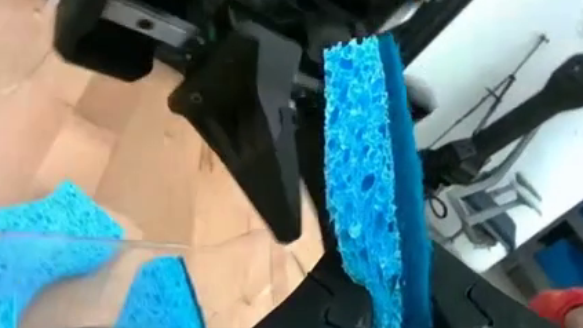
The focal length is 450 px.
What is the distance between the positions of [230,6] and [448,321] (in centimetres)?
14.7

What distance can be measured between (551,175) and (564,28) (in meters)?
0.979

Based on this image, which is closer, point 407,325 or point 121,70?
point 407,325

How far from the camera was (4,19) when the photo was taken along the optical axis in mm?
490

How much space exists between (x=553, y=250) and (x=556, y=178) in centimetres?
43.1

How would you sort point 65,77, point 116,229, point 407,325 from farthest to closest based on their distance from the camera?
point 65,77, point 116,229, point 407,325

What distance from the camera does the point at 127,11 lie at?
162 mm

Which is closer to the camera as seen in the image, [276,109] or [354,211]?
[354,211]

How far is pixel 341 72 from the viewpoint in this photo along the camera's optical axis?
9.1 cm

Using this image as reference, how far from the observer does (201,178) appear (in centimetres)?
52.8

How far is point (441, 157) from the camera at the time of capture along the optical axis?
86.2 centimetres

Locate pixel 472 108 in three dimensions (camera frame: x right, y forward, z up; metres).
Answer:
(1.315, 3.153, 0.406)

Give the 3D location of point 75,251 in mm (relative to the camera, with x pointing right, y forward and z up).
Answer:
(-156, 334, -64)

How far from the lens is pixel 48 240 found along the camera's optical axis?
0.324 meters

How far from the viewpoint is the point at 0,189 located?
0.346m

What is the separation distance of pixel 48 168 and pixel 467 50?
3.132m

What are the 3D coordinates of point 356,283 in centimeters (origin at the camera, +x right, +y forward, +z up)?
(1.0, 7.1, -1.9)

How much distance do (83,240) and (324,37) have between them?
0.243 m

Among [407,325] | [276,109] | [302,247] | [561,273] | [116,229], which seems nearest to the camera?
[407,325]

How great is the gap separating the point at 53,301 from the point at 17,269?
3.2cm

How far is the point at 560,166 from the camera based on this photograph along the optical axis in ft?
8.491

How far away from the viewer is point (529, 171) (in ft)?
8.884

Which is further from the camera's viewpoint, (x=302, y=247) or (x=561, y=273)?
(x=561, y=273)
